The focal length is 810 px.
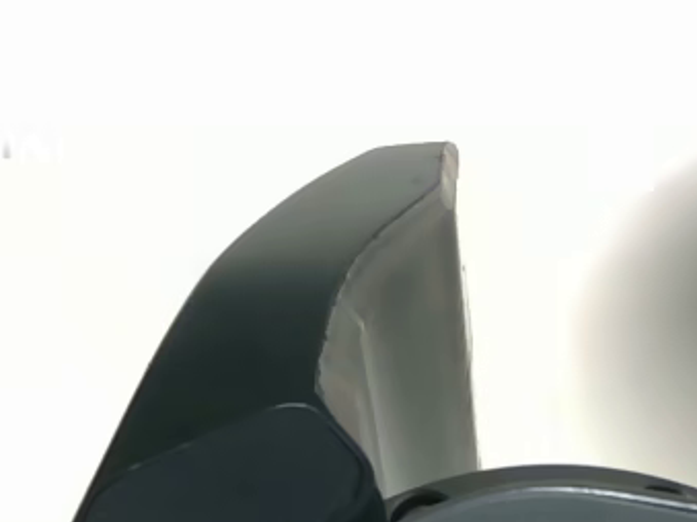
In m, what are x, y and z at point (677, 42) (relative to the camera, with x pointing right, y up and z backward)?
(0.118, 0.079, -0.272)

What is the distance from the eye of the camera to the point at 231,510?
0.069m

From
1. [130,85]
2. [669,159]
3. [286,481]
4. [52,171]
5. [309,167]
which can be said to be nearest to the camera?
[286,481]

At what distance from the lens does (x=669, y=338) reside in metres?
0.296

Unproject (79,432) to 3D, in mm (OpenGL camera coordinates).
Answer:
(-132, -85, -422)

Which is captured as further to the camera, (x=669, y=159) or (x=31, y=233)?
(x=31, y=233)

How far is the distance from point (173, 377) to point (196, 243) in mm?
294

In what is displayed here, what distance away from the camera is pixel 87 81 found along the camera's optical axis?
37.7cm

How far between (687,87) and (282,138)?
164mm

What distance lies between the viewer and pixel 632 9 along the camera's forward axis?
0.906 ft

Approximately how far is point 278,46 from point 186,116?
5.5 cm

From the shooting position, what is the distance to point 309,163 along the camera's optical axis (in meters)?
0.341

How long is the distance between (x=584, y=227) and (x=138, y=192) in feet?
0.661

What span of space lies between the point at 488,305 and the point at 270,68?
134 mm

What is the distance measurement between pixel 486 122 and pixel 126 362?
0.210 meters

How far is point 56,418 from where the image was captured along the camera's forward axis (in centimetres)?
42.5

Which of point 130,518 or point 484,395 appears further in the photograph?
point 484,395

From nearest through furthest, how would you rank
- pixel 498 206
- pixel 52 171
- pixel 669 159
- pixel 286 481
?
pixel 286 481, pixel 669 159, pixel 498 206, pixel 52 171

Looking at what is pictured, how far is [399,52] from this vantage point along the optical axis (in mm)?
315

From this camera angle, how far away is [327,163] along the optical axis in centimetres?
33.8

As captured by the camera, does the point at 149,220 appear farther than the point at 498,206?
Yes

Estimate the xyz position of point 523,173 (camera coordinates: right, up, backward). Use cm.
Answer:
(6.8, 3.4, -30.5)

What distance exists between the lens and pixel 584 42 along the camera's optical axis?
285mm
